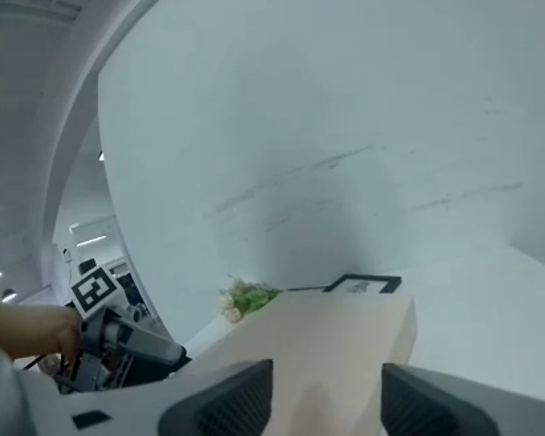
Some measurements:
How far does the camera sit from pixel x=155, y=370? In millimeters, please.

About 179 millimeters.

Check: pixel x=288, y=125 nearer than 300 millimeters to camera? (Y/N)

N

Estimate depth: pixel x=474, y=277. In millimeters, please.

Approximately 236 millimeters.

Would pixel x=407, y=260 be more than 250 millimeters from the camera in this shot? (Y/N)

Y

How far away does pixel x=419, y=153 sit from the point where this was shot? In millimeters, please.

I'd say 353 millimeters.

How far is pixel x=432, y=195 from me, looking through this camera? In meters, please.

The camera is 0.346 meters from pixel x=432, y=195.

